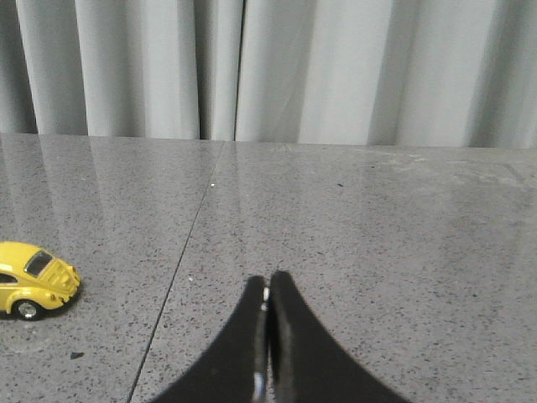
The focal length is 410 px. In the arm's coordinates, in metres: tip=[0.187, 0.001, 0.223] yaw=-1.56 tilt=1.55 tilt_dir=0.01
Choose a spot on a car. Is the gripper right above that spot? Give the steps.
Car: at (38, 281)
Going straight down, the gripper lands: below the image
Offset right in the image ≈ -0.162 m
Offset up in the image ≈ 0.143 m
Image right, in the arm's axes = (cos(yaw), sin(yaw)) = (cos(-1.56), sin(-1.56)) = (0.011, -1.000)
Image up, in the arm's axes = (-sin(yaw), cos(yaw)) = (1.000, 0.011)
Move = offset right × image right + offset up × image up = -0.162 × (0.011, -1.000) + 0.143 × (1.000, 0.011) = (0.141, 0.164) m
Target = tip + move = (0.187, 0.001) + (0.141, 0.164) = (0.328, 0.165) m
Distance to move = √(0.141² + 0.164²) = 0.216 m
Lined up (within 0.02 m)? 0.216 ≥ 0.02, so no
